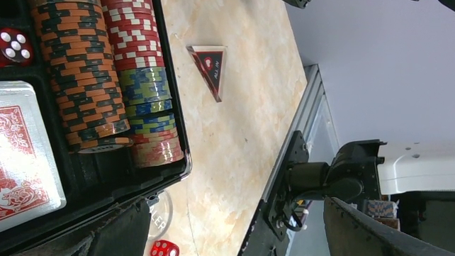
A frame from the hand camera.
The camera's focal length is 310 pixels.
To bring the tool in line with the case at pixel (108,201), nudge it left.
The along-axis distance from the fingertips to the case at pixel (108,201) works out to 2 centimetres.
